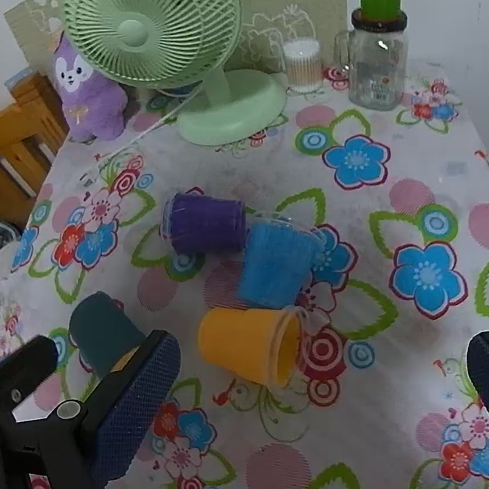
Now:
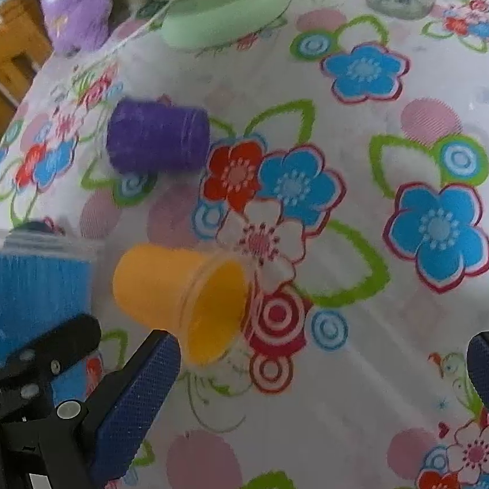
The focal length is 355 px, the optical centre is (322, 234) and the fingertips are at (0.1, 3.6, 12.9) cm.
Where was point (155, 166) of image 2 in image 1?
[207, 247]
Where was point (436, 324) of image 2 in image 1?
[434, 340]
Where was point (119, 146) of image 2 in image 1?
[183, 232]
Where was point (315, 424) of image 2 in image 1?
[361, 423]
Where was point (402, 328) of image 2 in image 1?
[411, 346]
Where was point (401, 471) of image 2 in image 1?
[428, 447]
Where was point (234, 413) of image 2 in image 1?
[299, 425]
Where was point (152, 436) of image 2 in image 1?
[231, 456]
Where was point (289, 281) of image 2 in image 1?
[327, 325]
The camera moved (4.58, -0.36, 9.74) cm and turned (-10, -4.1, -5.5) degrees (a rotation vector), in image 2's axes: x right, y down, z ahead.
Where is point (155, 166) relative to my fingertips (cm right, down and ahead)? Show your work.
Match in image 1: (207, 247)
Lens distortion: too large to triangulate
Estimated depth ~ 25.9 cm
Right of the camera ~ -13.5 cm
Down from the camera ~ -5.5 cm
From the fingertips = (right, down, depth) - fingertips = (-13.5, -5.5, 25.9) - (0.1, 3.6, 12.9) = (-13.6, -9.1, 13.0) cm
Between the fingers? no
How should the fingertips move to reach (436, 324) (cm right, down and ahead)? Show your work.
Match in image 1: (434, 340)
Lens distortion: too large to triangulate
Estimated depth ~ 22.1 cm
Right of the camera ~ 7.5 cm
Down from the camera ~ 5.9 cm
From the fingertips = (right, down, depth) - fingertips = (7.5, 5.9, 22.1) - (0.1, 3.6, 12.9) = (7.4, 2.3, 9.2) cm
Between the fingers? no
